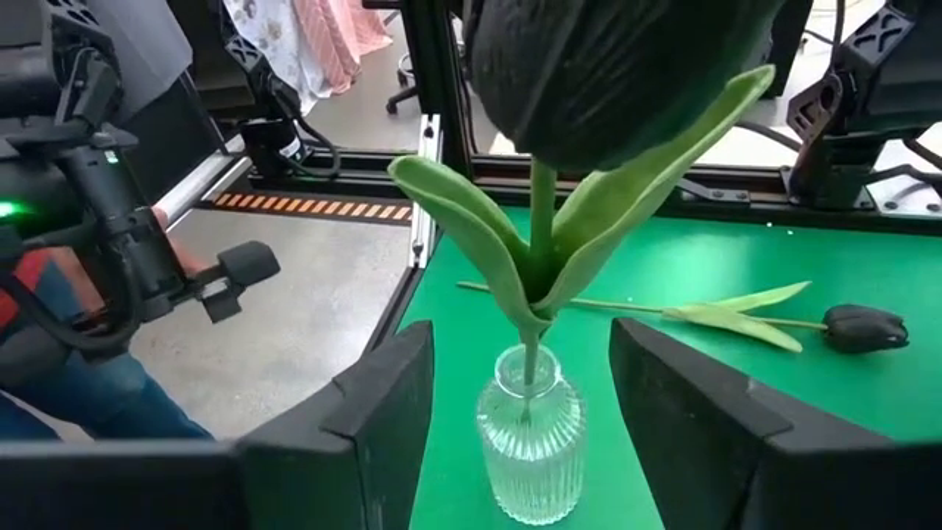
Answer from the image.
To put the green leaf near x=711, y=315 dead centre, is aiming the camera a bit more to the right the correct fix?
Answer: Yes.
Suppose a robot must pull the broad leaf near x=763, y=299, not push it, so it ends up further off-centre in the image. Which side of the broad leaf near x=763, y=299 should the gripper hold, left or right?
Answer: Right.
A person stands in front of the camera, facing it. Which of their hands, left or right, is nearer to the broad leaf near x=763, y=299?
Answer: Left.
